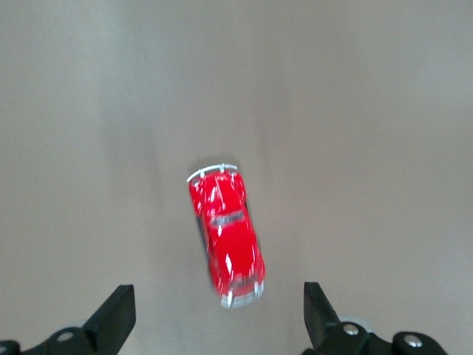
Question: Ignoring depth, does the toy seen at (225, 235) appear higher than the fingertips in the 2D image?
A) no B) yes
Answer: B

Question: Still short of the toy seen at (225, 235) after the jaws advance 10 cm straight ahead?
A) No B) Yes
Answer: A

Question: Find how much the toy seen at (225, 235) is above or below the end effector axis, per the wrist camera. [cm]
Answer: 1.4 cm up

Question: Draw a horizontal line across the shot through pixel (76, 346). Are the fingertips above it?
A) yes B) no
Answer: A

